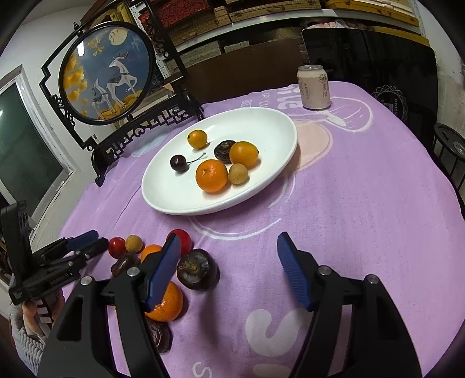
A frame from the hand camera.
Am I right that the longan seen at x=237, y=174 is wider than 1.2 centimeters? Return a boolean.
true
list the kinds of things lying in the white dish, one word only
fruit
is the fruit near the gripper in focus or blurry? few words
in focus, fairly sharp
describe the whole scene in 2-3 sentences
A table covered with a purple patterned cloth holds a white oval dish with several small round fruits in it, and more fruits lie in a pile on the cloth at the lower left. Black gripper fingers reach in from the bottom edge, and another black gripper with a hand near it shows at the left. Behind the table are a round decorative panel with pale deer in a black frame, a can, and dark furniture.
